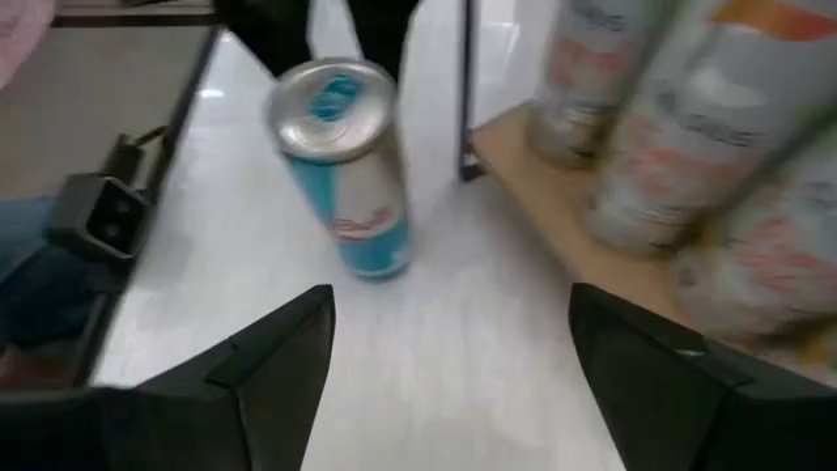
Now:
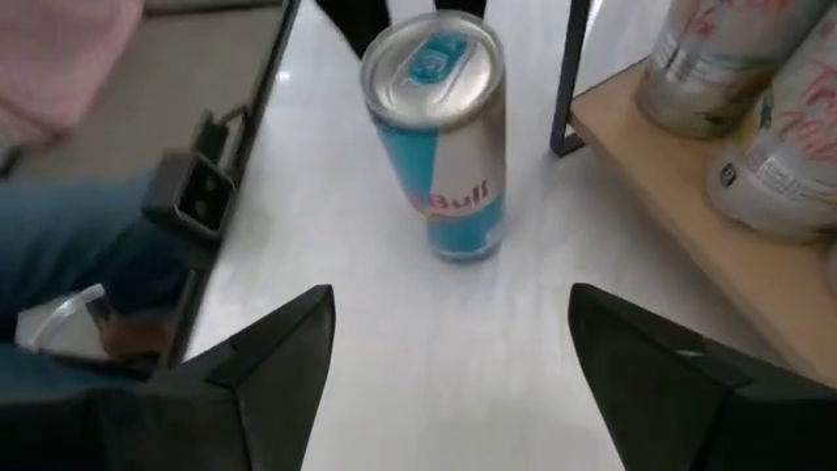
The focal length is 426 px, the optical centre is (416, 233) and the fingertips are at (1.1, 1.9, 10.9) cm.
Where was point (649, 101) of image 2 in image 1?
[534, 136]
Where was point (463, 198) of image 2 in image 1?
[368, 222]
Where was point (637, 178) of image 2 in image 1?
[524, 203]
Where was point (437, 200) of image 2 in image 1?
[344, 224]
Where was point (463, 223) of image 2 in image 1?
[372, 244]
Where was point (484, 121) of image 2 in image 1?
[380, 154]
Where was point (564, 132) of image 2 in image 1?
[463, 162]
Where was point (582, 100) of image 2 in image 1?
[480, 133]
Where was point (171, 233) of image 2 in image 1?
[82, 259]
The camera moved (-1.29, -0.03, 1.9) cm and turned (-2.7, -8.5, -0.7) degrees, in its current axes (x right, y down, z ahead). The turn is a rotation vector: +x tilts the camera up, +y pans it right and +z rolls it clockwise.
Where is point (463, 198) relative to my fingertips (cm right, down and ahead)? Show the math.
Match in image 1: (368, 222)
Lens distortion: small
Without the rotation = (368, 222) rotated by (2.7, 8.5, 0.7) degrees = (432, 202)
Disparity in x = 432 − 463 = -31 px
Pixels from centre = 432 − 416 = 16 px
Depth = (focal length × move right − pixels from centre × move ahead) ÷ disparity = (426 × (-1.29) − 16 × 1.9) ÷ (-31) = (-549.54 − 30.4) ÷ (-31) = -579.94 ÷ (-31) = 18.7 cm
Right of the camera = (x − centre x) × depth ÷ focal length = (463 − 416) × 18.7 ÷ 426 = 2.1 cm
Down from the camera = (y − centre y) × depth ÷ focal length = (198 − 233) × 18.7 ÷ 426 = -1.5 cm
Offset = (right, down, depth) − fingertips = (2.1, -1.5, 18.7) − (1.1, 1.9, 10.9) = (1.0, -3.4, 7.8) cm
Between the fingers? no
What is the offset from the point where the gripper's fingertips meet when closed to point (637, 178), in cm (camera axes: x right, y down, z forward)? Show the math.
Match in image 1: (524, 203)
Lens distortion: small
Without the rotation = (524, 203) rotated by (2.7, 8.5, 0.7) degrees = (596, 182)
Disparity in x = 596 − 637 = -41 px
Pixels from centre = 596 − 416 = 180 px
Depth = (focal length × move right − pixels from centre × move ahead) ÷ disparity = (426 × (-1.29) − 180 × 1.9) ÷ (-41) = (-549.54 − 342) ÷ (-41) = -891.54 ÷ (-41) = 21.7 cm
Right of the camera = (x − centre x) × depth ÷ focal length = (637 − 416) × 21.7 ÷ 426 = 11.3 cm
Down from the camera = (y − centre y) × depth ÷ focal length = (178 − 233) × 21.7 ÷ 426 = -2.8 cm
Offset = (right, down, depth) − fingertips = (11.3, -2.8, 21.7) − (1.1, 1.9, 10.9) = (10.2, -4.7, 10.8) cm
Between the fingers? no
